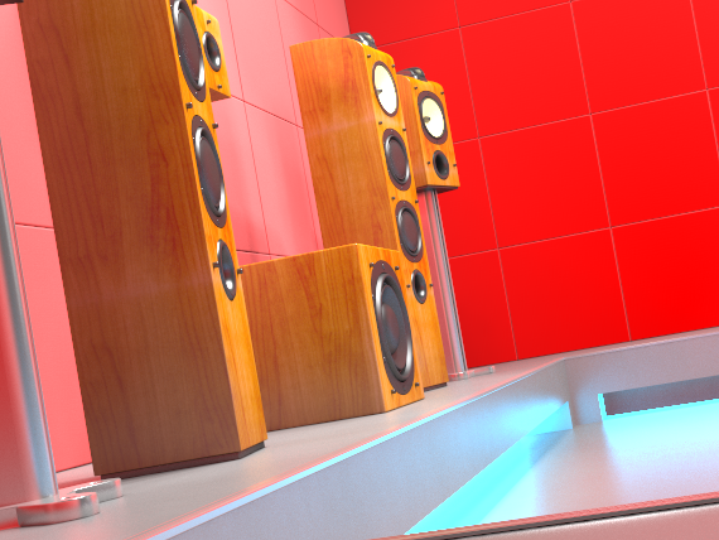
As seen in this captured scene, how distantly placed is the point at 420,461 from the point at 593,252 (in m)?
3.14

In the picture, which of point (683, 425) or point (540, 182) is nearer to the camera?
point (683, 425)

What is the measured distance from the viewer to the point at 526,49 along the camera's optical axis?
16.1 feet

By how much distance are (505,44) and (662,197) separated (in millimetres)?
967

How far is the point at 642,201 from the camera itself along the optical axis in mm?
4744

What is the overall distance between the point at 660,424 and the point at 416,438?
1.92m

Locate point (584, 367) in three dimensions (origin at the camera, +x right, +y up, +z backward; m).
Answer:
(0.82, -0.35, -4.01)

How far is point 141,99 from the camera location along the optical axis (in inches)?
69.0

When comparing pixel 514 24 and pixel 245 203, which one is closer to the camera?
pixel 245 203

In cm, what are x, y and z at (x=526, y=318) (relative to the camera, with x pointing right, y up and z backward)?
(73, -21, -487)

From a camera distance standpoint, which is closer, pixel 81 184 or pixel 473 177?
pixel 81 184

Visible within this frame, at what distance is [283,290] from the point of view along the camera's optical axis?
2.39 m

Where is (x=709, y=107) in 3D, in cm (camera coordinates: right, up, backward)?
(148, 69, -468)

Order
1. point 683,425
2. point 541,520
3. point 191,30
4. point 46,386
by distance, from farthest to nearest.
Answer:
point 683,425 → point 46,386 → point 191,30 → point 541,520

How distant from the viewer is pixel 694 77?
4698 mm

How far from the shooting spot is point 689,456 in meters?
2.66

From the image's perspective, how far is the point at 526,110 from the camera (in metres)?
4.90

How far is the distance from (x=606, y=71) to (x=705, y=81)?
1.39 feet

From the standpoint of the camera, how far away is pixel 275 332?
7.85 feet

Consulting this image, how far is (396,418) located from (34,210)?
0.89m

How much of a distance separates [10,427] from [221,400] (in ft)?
1.48

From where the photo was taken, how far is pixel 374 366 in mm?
2331

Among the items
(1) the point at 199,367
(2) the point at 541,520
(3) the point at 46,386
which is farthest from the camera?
(3) the point at 46,386
